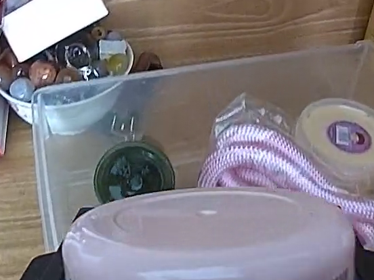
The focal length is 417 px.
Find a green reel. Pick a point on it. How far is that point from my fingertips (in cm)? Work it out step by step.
Where the fingertips would meet: at (211, 218), depth ≈ 13.1 cm
Green reel: at (135, 174), depth ≈ 19.9 cm
Ahead = object depth - fingertip depth = 19.9 - 13.1 = 6.8 cm
Right of the fingertips ≈ -3.7 cm
Down from the fingertips ≈ -0.3 cm
Distance = sqrt(ahead^2 + right^2 + down^2) = sqrt(6.8^2 + (-3.7)^2 + (-0.3)^2) = 7.7 cm
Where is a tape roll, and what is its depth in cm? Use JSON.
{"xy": [345, 140], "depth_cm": 23.8}
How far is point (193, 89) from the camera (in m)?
0.276
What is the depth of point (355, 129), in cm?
24.6
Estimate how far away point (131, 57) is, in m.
0.307
